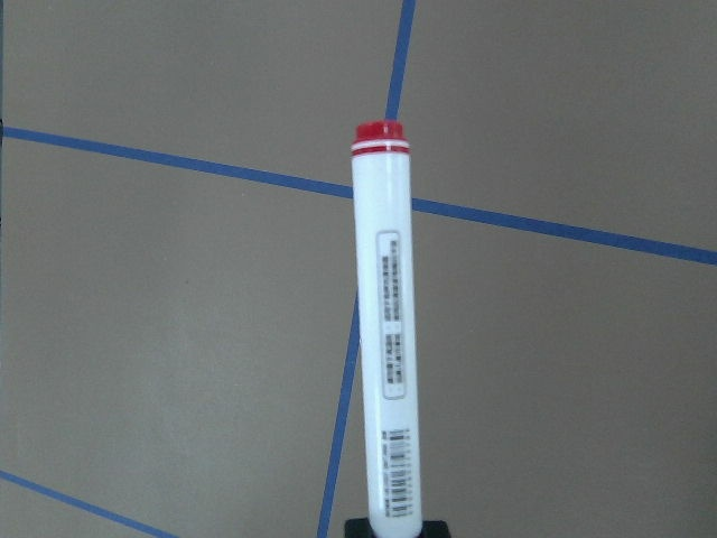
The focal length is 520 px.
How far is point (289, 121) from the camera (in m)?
0.44
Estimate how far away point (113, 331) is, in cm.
53.2
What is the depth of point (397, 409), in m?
0.13
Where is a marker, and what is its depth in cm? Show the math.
Pixel: (379, 150)
Opposite edges: (359, 330), (413, 328)
Apparent size = √((413 − 359)² + (330 − 328)²) = 54 px
True size ≈ 1.4 cm
Distance from the camera = focal length × true size / apparent size = 520 × 1.4 / 54 = 13.5 cm
